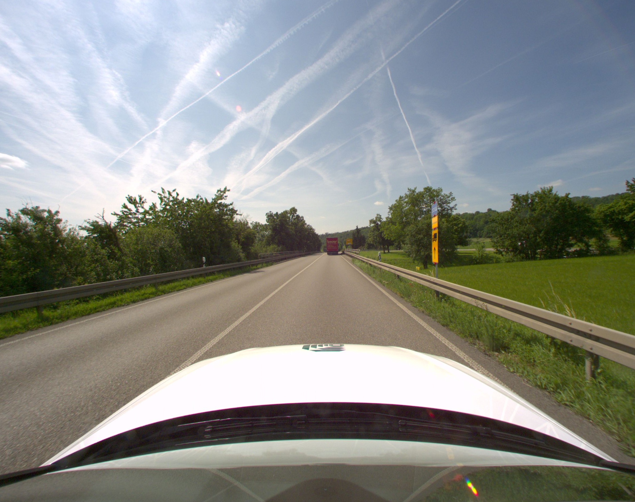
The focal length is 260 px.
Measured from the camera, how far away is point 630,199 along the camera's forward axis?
35404 mm

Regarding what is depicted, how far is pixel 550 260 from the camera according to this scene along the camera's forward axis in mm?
28061

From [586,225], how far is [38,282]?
161 ft

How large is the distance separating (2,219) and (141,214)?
12.0 m

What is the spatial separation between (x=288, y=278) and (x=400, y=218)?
166 ft

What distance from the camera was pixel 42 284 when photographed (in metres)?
8.60

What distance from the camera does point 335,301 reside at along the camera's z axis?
738 centimetres

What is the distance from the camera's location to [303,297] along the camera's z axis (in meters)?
8.06

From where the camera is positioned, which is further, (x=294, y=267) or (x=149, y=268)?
(x=294, y=267)

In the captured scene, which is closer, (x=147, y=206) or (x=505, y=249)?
(x=147, y=206)

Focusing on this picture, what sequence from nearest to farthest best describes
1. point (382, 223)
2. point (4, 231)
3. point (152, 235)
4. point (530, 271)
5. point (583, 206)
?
point (4, 231) < point (152, 235) < point (530, 271) < point (583, 206) < point (382, 223)

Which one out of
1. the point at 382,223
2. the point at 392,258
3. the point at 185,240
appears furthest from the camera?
the point at 382,223

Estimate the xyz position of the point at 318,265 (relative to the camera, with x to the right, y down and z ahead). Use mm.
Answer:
(68, 1332, 24334)

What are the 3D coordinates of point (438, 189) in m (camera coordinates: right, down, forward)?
(28.31, -14.36, 59.78)

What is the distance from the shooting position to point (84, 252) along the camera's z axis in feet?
34.4

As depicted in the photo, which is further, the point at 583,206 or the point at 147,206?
the point at 583,206

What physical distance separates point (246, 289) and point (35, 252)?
22.6 ft

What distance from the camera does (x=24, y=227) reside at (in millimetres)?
8494

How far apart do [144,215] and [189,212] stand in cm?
511

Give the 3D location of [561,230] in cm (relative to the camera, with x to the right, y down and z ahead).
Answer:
(3124, -255, 3244)

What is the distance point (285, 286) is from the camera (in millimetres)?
10617

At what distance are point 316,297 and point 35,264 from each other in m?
9.37

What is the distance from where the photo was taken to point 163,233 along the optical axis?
16733 millimetres
